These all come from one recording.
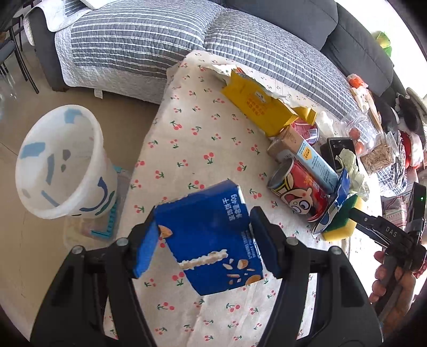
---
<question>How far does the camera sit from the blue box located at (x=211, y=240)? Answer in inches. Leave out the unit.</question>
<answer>3.9</answer>
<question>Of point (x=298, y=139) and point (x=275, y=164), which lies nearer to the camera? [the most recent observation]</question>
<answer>point (x=298, y=139)</answer>
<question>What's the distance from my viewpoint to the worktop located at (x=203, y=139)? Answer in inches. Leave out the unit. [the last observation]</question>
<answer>9.5</answer>
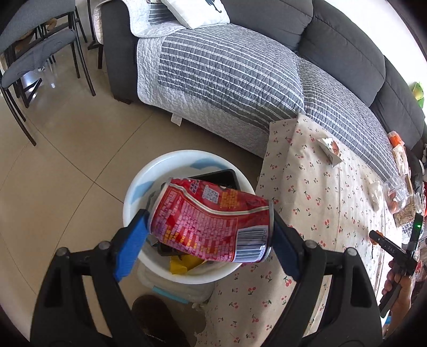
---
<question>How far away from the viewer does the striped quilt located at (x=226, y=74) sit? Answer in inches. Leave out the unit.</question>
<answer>15.1</answer>
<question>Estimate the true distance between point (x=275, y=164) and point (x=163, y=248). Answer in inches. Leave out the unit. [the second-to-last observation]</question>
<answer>8.4</answer>
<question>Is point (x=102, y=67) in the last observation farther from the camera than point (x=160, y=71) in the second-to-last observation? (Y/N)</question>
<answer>Y</answer>
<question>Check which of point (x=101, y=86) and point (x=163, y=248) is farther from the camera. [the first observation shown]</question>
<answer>point (x=101, y=86)</answer>
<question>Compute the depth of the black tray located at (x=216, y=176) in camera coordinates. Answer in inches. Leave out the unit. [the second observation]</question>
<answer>9.3</answer>
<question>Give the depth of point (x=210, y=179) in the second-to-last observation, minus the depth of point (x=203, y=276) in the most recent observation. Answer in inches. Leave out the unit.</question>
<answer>1.8</answer>
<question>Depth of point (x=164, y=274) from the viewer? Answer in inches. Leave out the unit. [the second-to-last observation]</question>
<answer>6.1</answer>
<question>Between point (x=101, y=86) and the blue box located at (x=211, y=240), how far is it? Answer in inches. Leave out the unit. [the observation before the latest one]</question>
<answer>25.0</answer>
